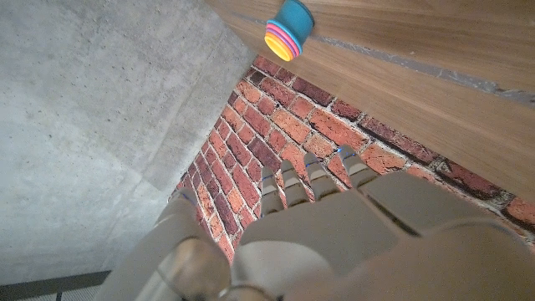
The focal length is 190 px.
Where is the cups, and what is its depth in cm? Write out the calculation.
Position in the image: (287, 31)
Edge pixels: (275, 16), (304, 42)
Apparent size = √((304 - 275)² + (42 - 16)²) = 39 px
Actual size ≈ 5.9 cm
Distance from the camera = focal length × actual size / apparent size = 190 × 5.9 / 39 = 28.7 cm
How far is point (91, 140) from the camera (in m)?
0.776
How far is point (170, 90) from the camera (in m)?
0.828
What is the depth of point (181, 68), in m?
0.810
